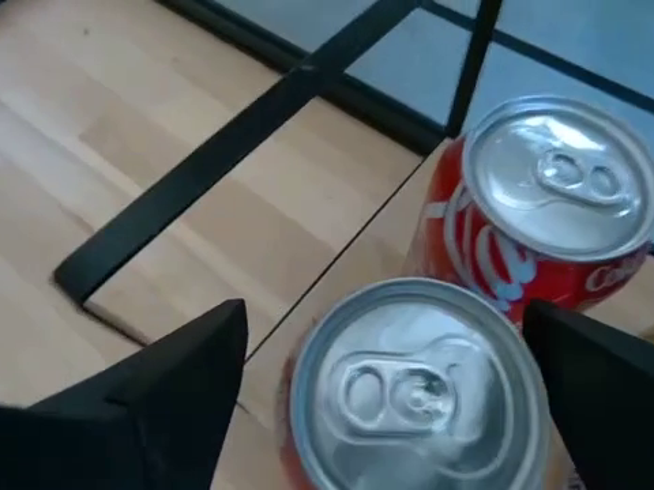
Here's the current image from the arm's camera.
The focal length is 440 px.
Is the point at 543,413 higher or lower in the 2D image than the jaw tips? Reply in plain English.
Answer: In the 2D image, the point at 543,413 appears lower than the jaw tips.
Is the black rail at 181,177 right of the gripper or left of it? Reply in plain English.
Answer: It's left for the black rail at 181,177.
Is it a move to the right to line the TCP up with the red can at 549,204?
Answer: yes
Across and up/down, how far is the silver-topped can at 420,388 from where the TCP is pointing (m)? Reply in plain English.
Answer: 0.006 m right and 0.007 m down in the gripper frame.
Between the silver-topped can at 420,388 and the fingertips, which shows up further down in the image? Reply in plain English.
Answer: The silver-topped can at 420,388 is further down in the image.
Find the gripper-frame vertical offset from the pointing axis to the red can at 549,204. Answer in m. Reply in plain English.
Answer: In the gripper's own frame, the vertical correction needed to align with the red can at 549,204 is 0.025 m up.
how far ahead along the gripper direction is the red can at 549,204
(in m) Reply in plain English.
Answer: It's 0.019 m.
